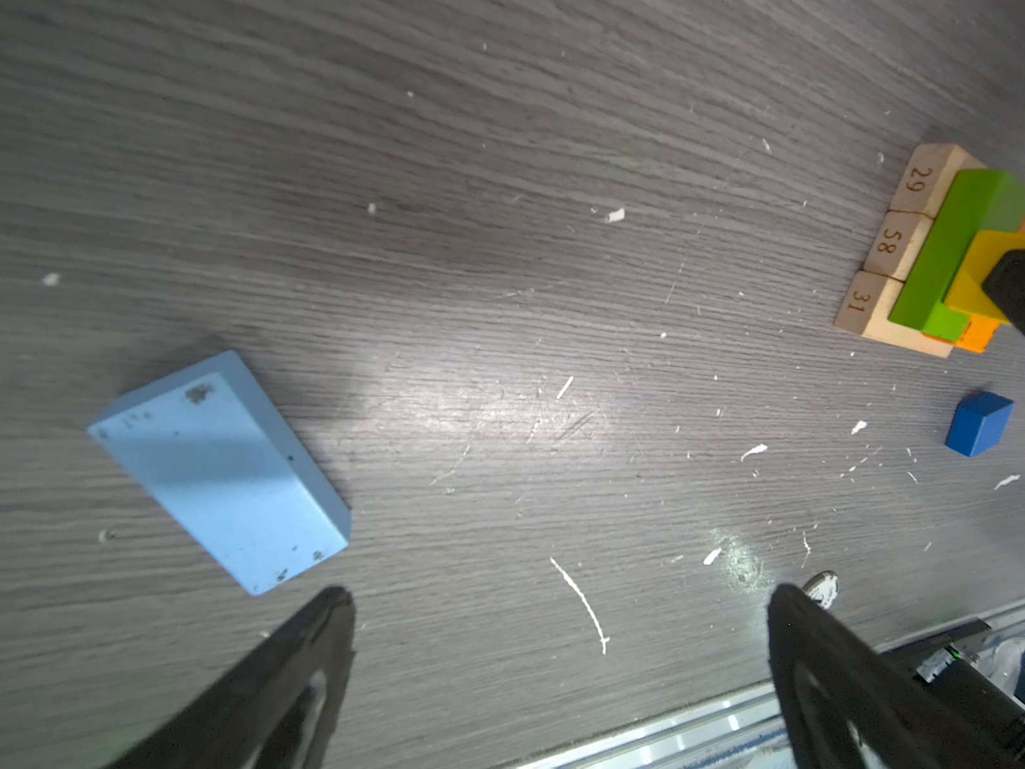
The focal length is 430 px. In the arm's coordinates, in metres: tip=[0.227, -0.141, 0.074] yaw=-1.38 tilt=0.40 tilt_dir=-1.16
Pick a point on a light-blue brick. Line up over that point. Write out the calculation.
Light-blue brick: at (218, 466)
Spot straight below the gripper: (477, 454)
Gap right in the image ≈ -0.068 m
Gap up in the image ≈ 0.021 m (measured in the arm's xy plane; from this camera angle, the point appears below the landing spot)
Image right, in the arm's axes = (cos(yaw), sin(yaw)) = (cos(-1.38), sin(-1.38)) = (0.190, -0.982)
Image up, in the arm's axes = (-sin(yaw), cos(yaw)) = (0.982, 0.190)
Move = gap right · image right + gap up · image up = -0.068 · (0.190, -0.982) + 0.021 · (0.982, 0.190) = (0.008, 0.071) m
Goal = tip + move = (0.227, -0.141) + (0.008, 0.071) = (0.235, -0.070) m
Length of the move = √(0.008² + 0.071²) = 0.071 m
Lined up to begin with (within 0.02 m)? 0.071 ≥ 0.02, so no
